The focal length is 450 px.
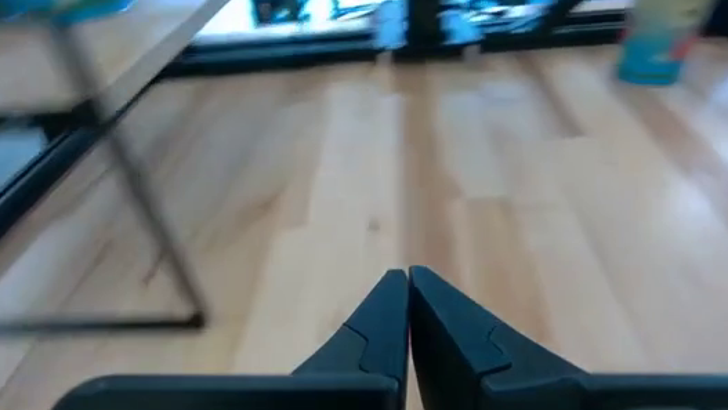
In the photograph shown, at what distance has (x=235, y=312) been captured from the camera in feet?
0.899

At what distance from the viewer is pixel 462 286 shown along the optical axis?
275 mm

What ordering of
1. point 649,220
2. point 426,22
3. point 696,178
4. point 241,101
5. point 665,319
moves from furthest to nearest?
point 426,22
point 241,101
point 696,178
point 649,220
point 665,319

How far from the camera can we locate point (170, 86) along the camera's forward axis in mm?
566

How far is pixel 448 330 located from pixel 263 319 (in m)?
0.215

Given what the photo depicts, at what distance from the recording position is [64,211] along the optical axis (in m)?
0.372

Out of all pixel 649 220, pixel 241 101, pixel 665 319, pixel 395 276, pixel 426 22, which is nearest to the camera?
pixel 395 276

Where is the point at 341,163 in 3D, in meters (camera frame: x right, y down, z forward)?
(-0.019, -0.036, 0.394)

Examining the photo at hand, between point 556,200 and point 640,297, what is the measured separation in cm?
9.4

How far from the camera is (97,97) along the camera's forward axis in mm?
179

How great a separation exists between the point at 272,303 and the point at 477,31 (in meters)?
0.444

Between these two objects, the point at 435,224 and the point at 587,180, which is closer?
the point at 435,224

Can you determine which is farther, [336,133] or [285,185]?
[336,133]

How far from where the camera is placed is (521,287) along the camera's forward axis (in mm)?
270

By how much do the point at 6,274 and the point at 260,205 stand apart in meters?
0.186

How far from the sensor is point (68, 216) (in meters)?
0.367

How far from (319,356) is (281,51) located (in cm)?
56.7

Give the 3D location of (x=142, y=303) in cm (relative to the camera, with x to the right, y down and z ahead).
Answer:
(-14.3, 6.3, 28.6)

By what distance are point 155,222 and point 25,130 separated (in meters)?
0.066

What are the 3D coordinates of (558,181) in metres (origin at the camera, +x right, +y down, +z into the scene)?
(0.152, -0.018, 0.349)

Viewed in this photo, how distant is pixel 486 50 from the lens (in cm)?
56.1

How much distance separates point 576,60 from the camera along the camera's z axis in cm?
52.4

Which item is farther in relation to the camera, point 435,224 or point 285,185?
point 285,185
